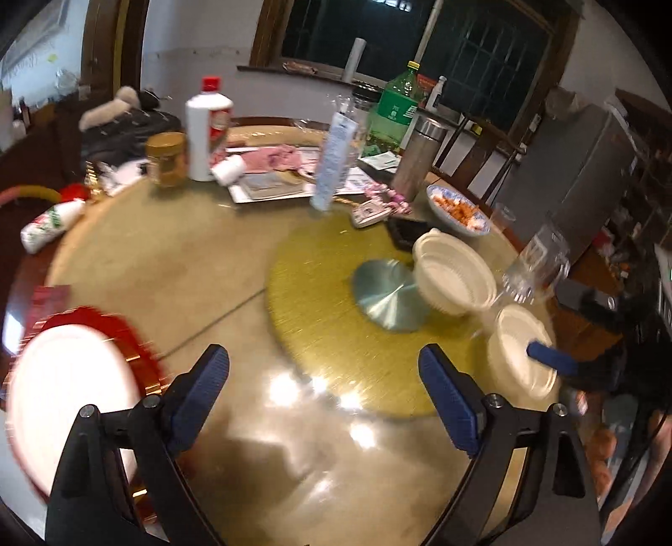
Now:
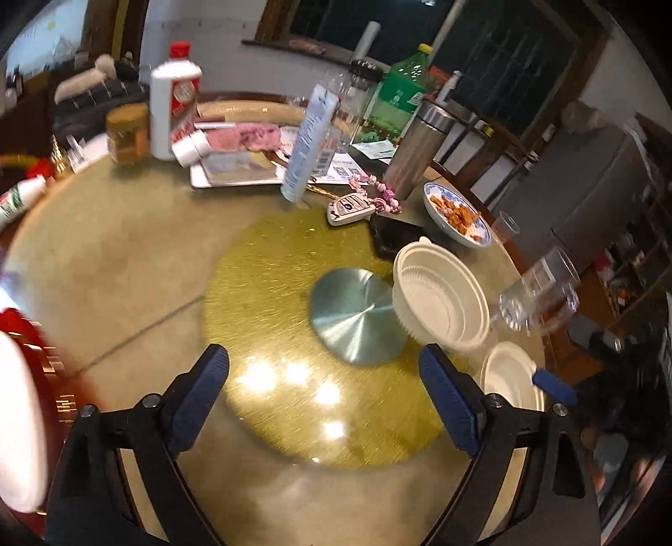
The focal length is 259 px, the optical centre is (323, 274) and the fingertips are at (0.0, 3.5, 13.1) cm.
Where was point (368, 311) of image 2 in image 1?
[399, 290]
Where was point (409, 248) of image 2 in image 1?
[423, 238]
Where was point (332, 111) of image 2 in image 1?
[352, 133]
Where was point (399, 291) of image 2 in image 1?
[420, 272]
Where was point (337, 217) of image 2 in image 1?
[362, 220]
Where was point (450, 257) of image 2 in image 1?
[456, 243]
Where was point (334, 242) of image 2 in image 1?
[361, 240]
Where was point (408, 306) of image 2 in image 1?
[429, 281]
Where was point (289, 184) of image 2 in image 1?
[320, 196]
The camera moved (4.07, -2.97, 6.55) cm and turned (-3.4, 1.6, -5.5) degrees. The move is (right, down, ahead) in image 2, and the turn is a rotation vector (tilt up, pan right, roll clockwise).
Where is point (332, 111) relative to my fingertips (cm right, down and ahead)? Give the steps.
Match in image 1: (352, 133)
Lens distortion: too large to triangulate
Depth ≈ 24.5 cm
Right of the camera ≈ 0.9 cm
Down from the camera ≈ -18.0 cm
Offset = (right, down, depth) − fingertips = (0.9, -18.0, 24.5) − (0.0, 3.5, 13.1) = (0.9, -21.5, 11.4) cm
Between the fingers? no
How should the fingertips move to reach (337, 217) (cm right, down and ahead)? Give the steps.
Match in image 1: (362, 220)
Lens distortion: small
With the camera's turn undone = (362, 220) rotated by (3.4, -1.6, 5.5) degrees = (361, 208)
Shift in x = 361 − 337 = 24 px
Pixels from centre = 361 − 323 = 38 px
Depth = (focal length × move right − pixels from centre × move ahead) ÷ shift = (259 × 4.07 − 38 × 6.55) ÷ 24 = (1054.13 − 248.9) ÷ 24 = 805.23 ÷ 24 = 33.6 cm
Right of the camera ≈ 1.9 cm
Down from the camera ≈ -7.5 cm
Offset = (right, down, depth) − fingertips = (1.9, -7.5, 33.6) − (0.0, 3.5, 13.1) = (1.9, -11.0, 20.5) cm
Between the fingers? no
